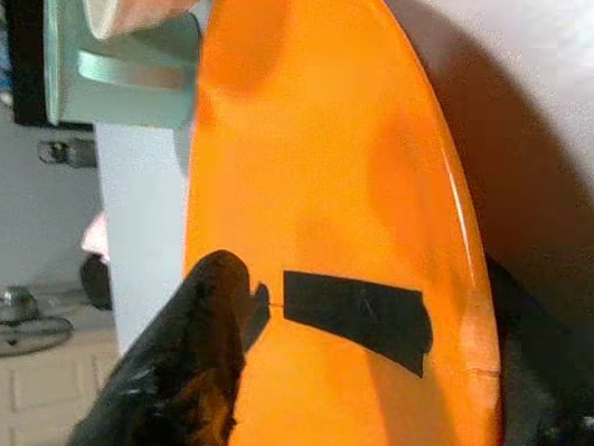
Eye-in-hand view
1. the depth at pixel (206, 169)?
Approx. 9.8 in.
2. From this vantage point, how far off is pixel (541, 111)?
Approx. 3.5 in.
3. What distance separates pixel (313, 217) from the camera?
Approx. 6.1 in.
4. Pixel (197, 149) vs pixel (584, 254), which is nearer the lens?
Pixel (584, 254).
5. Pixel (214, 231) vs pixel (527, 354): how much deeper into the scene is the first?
Approx. 7.1 in.
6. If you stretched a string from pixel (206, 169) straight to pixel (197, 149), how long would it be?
Approx. 0.6 in.
